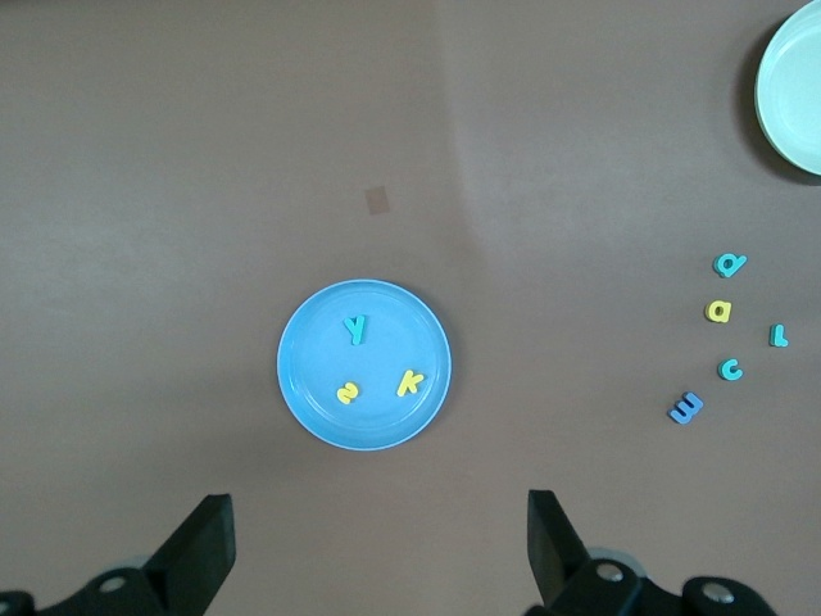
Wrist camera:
Query: Would you say the blue plate located at x=343, y=371 is wider than 4 in?
Result: yes
Query: Find the depth of the blue plate located at x=343, y=371. Answer in inches. Tell me briefly.
Result: It's roughly 23.1 in from the lens.
